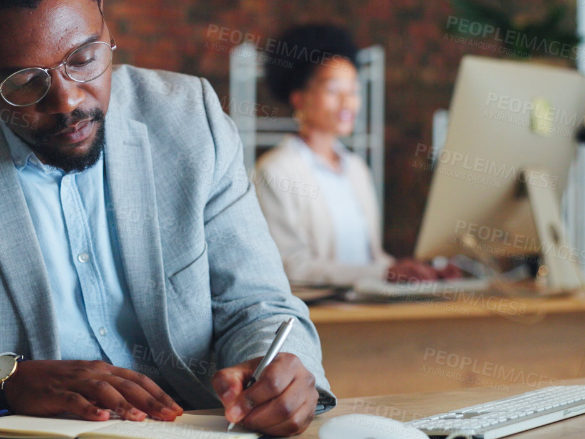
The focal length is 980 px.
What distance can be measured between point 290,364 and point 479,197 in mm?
1378

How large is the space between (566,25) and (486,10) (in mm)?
927

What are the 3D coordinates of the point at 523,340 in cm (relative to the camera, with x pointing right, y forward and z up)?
(62, 268, -33)

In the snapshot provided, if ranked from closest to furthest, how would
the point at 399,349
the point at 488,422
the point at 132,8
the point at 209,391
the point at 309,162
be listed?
1. the point at 488,422
2. the point at 209,391
3. the point at 399,349
4. the point at 309,162
5. the point at 132,8

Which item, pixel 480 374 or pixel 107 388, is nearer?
pixel 107 388

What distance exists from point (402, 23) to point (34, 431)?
487 cm

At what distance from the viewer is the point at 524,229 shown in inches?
101

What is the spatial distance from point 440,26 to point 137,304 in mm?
4551

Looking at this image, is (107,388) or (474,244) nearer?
(107,388)

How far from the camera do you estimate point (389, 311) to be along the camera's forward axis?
7.73ft

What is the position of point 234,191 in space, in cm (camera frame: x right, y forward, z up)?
(-9, 158, 5)

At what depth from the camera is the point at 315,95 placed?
3749mm

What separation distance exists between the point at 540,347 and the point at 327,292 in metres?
0.65

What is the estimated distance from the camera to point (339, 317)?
2.29 metres

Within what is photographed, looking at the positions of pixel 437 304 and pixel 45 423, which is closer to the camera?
pixel 45 423

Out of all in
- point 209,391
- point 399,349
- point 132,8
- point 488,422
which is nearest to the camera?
point 488,422

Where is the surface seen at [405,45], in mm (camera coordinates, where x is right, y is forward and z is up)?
(647, 5607, 992)

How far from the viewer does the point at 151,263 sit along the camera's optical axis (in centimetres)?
144

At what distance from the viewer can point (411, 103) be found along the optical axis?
5.58 meters

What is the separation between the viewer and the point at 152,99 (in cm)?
159

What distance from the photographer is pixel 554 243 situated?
2645mm

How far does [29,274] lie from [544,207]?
5.02 ft

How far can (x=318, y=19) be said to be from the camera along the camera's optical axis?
538cm
